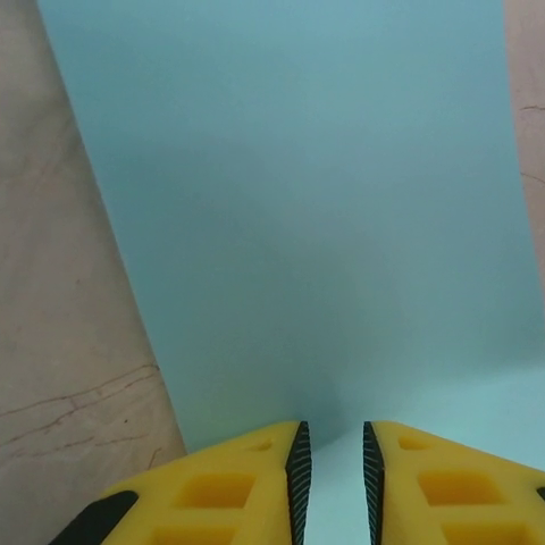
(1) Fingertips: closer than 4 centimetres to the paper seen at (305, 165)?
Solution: no
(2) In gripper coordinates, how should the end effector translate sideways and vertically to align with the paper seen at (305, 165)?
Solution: left: 0.5 centimetres / up: 5.4 centimetres
